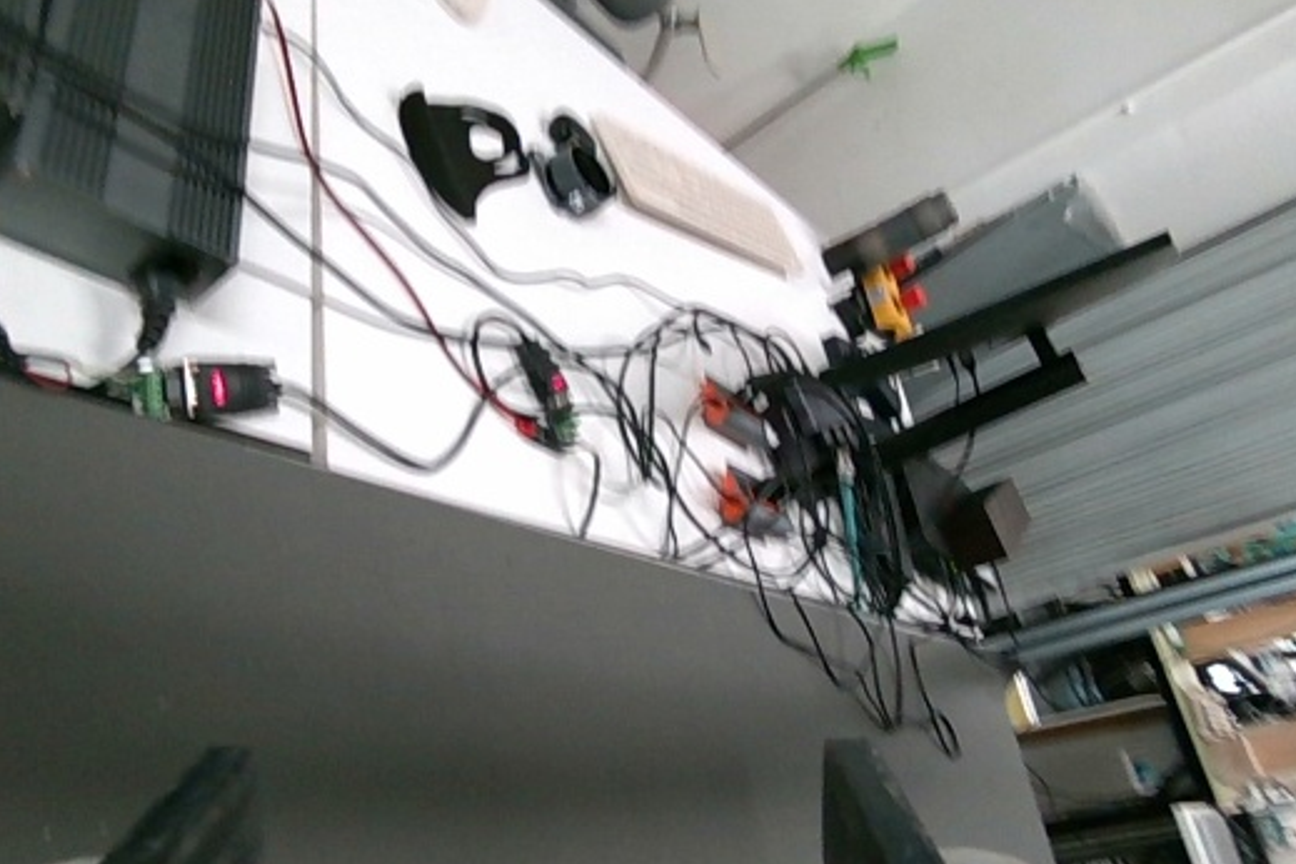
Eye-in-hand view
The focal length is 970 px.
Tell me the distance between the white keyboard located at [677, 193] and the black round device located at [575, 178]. Looks like 256 mm.
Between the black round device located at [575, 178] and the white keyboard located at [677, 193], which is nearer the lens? The black round device is the nearer one.
